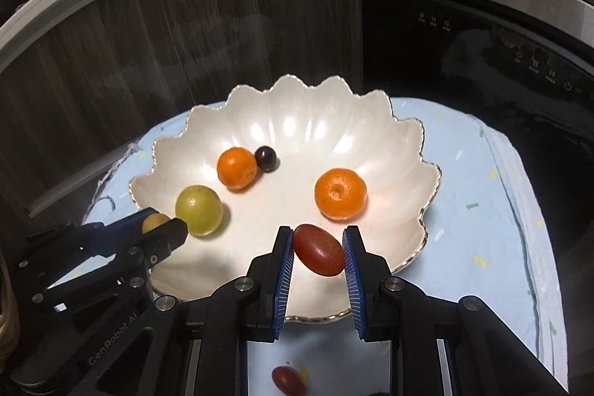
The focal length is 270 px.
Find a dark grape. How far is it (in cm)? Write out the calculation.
Location: (266, 159)
Endpoints: (260, 146), (273, 171)
Size in the image = √((273 − 260)² + (171 − 146)²) = 28 px
Actual size ≈ 3.1 cm
Distance = focal length × actual size ÷ size in the image = 270 × 3.1 ÷ 28 = 29.9 cm
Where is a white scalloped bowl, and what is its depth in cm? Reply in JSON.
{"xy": [400, 141], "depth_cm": 24.6}
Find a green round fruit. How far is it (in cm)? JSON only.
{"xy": [197, 210], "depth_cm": 21.7}
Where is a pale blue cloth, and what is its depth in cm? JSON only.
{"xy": [485, 202], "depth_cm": 23.4}
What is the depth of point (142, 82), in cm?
41.6
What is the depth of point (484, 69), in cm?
33.1
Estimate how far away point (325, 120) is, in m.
0.309
